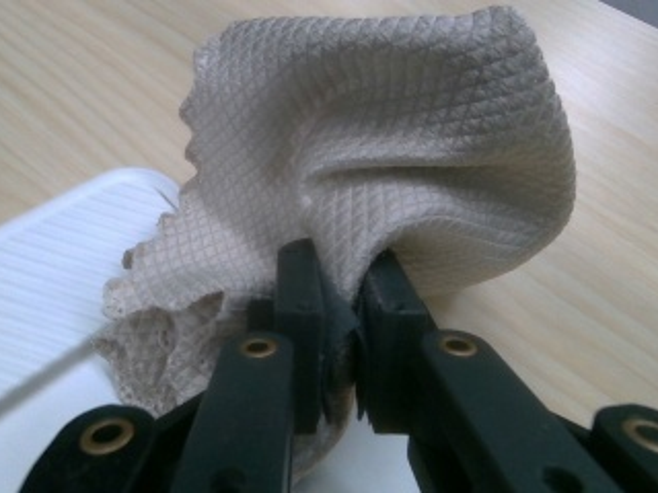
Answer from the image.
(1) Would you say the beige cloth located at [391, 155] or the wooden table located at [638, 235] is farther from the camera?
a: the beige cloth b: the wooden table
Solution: b
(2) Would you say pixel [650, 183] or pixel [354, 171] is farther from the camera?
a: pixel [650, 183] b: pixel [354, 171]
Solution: a
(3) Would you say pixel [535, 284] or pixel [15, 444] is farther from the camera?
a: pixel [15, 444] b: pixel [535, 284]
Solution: b
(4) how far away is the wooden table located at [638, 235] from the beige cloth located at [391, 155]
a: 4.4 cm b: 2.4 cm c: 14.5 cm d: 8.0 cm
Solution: c
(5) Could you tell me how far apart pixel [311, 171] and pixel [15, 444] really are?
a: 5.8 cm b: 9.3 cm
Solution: b
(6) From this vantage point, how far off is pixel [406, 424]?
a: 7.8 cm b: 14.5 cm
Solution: a
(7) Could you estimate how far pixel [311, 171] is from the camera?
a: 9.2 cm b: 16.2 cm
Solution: a
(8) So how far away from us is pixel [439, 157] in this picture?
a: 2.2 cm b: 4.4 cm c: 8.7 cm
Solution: c
